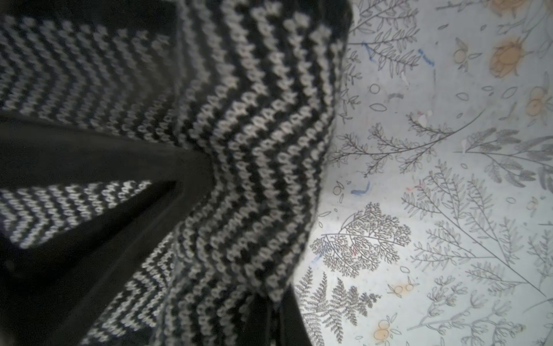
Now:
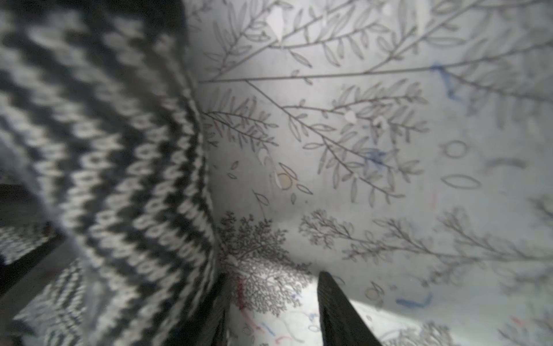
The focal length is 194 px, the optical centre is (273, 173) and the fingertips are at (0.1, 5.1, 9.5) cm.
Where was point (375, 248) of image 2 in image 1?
[338, 155]
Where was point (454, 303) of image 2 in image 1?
[380, 185]
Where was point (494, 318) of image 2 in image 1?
[399, 190]
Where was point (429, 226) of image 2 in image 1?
[365, 136]
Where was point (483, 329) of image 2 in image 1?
[394, 199]
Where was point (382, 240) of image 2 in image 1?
[341, 149]
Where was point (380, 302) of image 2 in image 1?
[342, 196]
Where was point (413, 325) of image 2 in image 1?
[361, 208]
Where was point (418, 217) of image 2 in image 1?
[359, 131]
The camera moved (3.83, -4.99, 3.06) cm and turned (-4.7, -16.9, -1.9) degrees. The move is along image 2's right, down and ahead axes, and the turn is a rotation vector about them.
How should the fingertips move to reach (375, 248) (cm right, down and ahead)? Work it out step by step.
Match in image 1: (338, 155)
Lens distortion: small
Corrected for the turn = (338, 155) rotated by (4.7, 16.9, 1.9) degrees = (413, 138)
Disparity in y = 138 - 248 = -110 px
Pixels from centre = 138 - 173 = -35 px
Depth = (focal length × move down - pixels from centre × move ahead) / disparity = (194 × (-4.99) - (-35) × 3.06) / (-110) = (-968.06 - (-107.1)) / (-110) = -860.96 / (-110) = 7.8 cm
Right of the camera ≈ 4.1 cm
Down from the camera ≈ 2.8 cm
Offset = (right, down, depth) - fingertips = (4.1, 2.8, 7.8) - (0.1, 5.1, 9.5) = (4.0, -2.3, -1.7) cm
Is that point where the fingertips would close? no
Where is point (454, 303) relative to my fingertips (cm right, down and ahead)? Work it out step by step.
Match in image 1: (380, 185)
Lens distortion: small
Corrected for the turn = (380, 185) rotated by (4.7, 16.9, 1.9) degrees = (471, 176)
Disparity in y = 176 - 303 = -127 px
Pixels from centre = 176 - 173 = 3 px
Depth = (focal length × move down - pixels from centre × move ahead) / disparity = (194 × (-4.99) - 3 × 3.06) / (-127) = (-968.06 - 9.18) / (-127) = -977.24 / (-127) = 7.7 cm
Right of the camera ≈ 7.2 cm
Down from the camera ≈ 4.8 cm
Offset = (right, down, depth) - fingertips = (7.2, 4.8, 7.7) - (0.1, 5.1, 9.5) = (7.1, -0.3, -1.8) cm
Is that point where the fingertips would close? no
